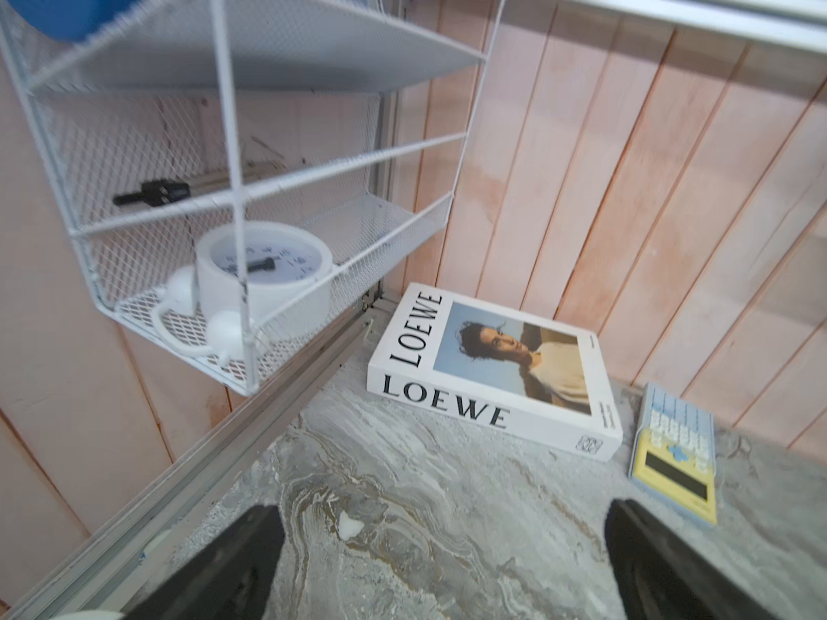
Question: does the gripper need to shift left to line up with the book at (492,375)
(Y/N)
Answer: N

Question: What's the remaining forward stroke to the book at (492,375) (mm)? Don't use digits.
Answer: Two hundred forty millimetres

